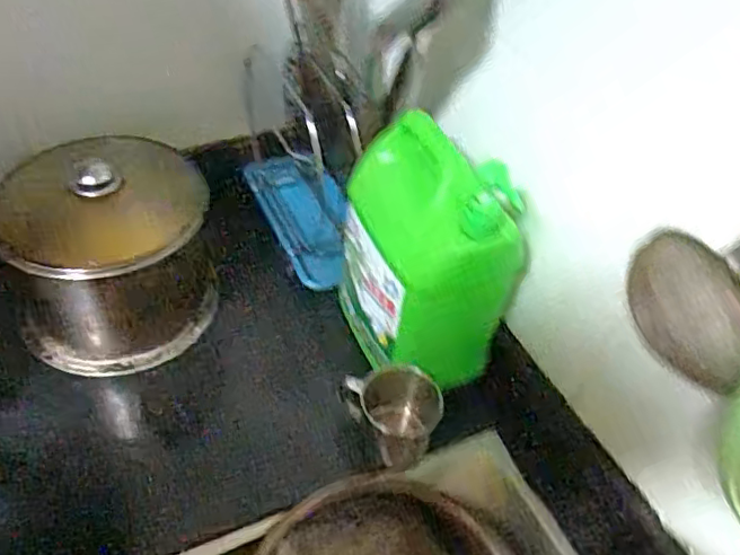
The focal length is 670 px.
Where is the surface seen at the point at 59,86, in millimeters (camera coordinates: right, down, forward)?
(-437, -269, 922)

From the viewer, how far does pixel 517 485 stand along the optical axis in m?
0.73

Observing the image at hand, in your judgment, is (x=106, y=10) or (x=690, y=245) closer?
(x=690, y=245)

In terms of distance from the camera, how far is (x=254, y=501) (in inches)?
32.61

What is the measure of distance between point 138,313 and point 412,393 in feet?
1.03

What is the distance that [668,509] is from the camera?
0.61 metres

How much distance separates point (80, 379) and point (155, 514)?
18.7 centimetres

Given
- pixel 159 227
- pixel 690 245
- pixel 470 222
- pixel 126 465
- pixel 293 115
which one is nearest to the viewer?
pixel 690 245

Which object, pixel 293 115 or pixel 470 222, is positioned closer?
pixel 470 222

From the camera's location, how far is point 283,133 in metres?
0.94

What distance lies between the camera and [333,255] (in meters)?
0.89

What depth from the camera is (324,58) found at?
2.809 ft

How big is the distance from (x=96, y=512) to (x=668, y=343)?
641 millimetres

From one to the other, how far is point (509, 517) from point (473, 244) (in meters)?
0.31

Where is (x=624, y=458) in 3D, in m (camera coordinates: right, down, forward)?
(0.243, 0.173, 0.656)

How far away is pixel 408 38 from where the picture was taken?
2.088 feet

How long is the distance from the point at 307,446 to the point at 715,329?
530mm

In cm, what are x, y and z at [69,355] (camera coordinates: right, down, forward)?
(-34.3, 8.9, 74.9)

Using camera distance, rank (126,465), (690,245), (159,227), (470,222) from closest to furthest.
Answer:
(690,245)
(470,222)
(159,227)
(126,465)

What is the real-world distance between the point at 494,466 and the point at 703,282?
0.36m

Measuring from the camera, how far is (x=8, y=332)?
723 millimetres

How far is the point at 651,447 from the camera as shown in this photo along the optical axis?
630 millimetres

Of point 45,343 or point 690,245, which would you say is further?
point 45,343
